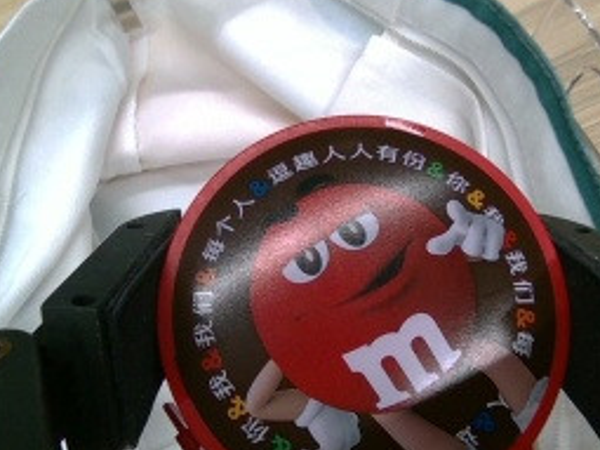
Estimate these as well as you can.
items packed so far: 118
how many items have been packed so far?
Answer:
118 items have been packed so far.
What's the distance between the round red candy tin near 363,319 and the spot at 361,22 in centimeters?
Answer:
~18.5 centimeters
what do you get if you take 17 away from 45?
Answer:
45 minus 17 is 28.
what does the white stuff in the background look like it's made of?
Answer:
it looks like it's made of cloth.
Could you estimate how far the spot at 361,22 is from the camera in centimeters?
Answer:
~22.3 centimeters
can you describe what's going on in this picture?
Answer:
a dark two-jawed gripper is around a round red-rimmed tin with a cartoon m&m's character and chinese writing on it. behind it is white fabric with a green edge, and a bit of wood-look surface shows at the corners.
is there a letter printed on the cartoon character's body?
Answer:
yes, there is
